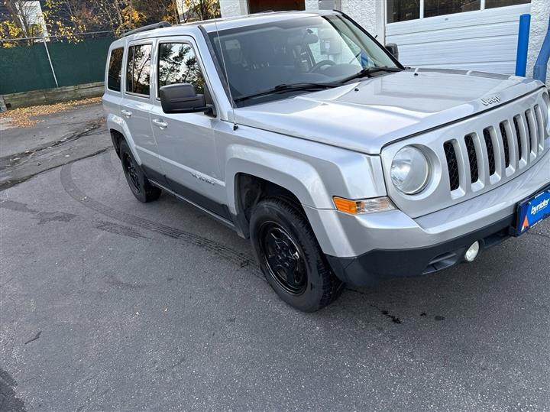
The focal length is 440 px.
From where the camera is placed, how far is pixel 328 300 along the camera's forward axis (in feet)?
9.39

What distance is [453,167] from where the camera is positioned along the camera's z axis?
2.39 meters

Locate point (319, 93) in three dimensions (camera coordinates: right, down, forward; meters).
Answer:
(0.32, -0.79, 3.11)

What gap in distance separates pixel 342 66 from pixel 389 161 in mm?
1626

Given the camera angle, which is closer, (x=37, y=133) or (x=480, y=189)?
(x=480, y=189)

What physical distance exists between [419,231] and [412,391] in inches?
33.9

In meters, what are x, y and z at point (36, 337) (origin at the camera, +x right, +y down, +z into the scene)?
(-1.75, 0.96, 3.23)

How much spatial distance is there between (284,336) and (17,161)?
8.12 meters

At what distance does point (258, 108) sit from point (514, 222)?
5.62 feet

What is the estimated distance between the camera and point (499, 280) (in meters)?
3.16

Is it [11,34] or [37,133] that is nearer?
[37,133]

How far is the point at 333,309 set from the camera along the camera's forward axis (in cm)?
311

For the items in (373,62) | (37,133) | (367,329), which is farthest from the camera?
(37,133)

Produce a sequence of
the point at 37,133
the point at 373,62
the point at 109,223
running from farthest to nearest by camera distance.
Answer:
the point at 37,133
the point at 109,223
the point at 373,62

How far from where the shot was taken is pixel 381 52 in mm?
4051

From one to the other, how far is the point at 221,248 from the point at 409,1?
675 centimetres

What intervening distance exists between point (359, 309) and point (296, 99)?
4.99 ft

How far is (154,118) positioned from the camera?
414 cm

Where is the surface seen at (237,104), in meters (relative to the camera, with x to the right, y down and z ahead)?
(-0.27, -0.72, 3.14)

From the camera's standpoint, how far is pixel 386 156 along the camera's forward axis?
2.20 metres

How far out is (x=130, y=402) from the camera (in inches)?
99.4

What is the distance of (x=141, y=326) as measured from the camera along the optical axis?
3.21m

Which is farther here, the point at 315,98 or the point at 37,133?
the point at 37,133
